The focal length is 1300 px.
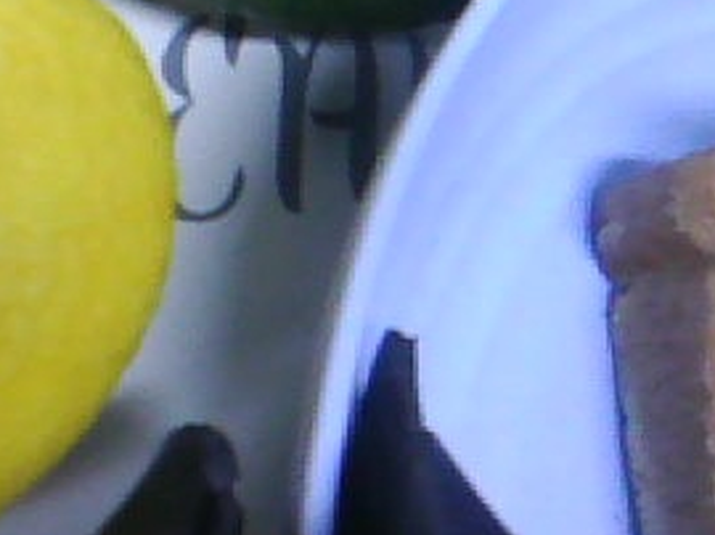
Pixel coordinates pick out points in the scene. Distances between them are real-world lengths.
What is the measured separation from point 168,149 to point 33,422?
0.096 ft

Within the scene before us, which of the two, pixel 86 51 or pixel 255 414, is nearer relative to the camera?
pixel 86 51

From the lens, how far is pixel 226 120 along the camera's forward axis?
16.7 centimetres

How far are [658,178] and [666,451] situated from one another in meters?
0.037

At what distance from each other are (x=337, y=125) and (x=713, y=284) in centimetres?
5.3

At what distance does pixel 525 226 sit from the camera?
0.180 metres

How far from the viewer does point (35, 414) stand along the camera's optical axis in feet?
0.323

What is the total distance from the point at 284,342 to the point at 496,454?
3.2 centimetres

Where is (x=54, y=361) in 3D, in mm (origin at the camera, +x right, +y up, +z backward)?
(-23, -7, -98)

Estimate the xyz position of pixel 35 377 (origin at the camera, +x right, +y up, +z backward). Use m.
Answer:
(-0.024, -0.008, -0.097)

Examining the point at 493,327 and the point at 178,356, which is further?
the point at 493,327

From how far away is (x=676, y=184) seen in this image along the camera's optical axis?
16.8cm

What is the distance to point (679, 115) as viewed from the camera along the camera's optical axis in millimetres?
196

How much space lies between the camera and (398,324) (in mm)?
152

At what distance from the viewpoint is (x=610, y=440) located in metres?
0.181

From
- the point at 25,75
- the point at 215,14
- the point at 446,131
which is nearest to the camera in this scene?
the point at 25,75

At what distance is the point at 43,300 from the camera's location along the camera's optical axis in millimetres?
96

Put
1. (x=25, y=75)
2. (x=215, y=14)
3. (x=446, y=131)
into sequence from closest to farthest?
(x=25, y=75) < (x=446, y=131) < (x=215, y=14)

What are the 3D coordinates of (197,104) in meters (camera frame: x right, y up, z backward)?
(-0.021, 0.021, -0.165)

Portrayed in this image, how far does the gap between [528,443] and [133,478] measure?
5.6 centimetres

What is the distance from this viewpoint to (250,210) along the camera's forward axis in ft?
0.539

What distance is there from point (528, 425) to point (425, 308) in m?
0.025

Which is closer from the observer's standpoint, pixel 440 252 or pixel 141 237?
pixel 141 237
